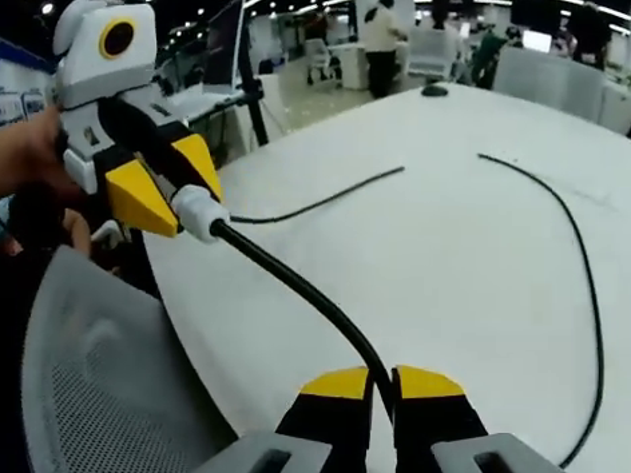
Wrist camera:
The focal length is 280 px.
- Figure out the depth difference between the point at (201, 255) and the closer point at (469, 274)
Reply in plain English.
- Just about 12.1 cm.
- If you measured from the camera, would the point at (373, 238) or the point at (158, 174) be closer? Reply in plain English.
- Going with the point at (158, 174).
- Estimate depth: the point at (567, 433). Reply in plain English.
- I'd say 11.7 cm.
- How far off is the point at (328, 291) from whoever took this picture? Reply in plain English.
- Roughly 30.2 cm.
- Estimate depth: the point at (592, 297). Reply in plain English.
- Close to 19.6 cm.
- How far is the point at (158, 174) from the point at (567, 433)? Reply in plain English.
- ~35.7 cm
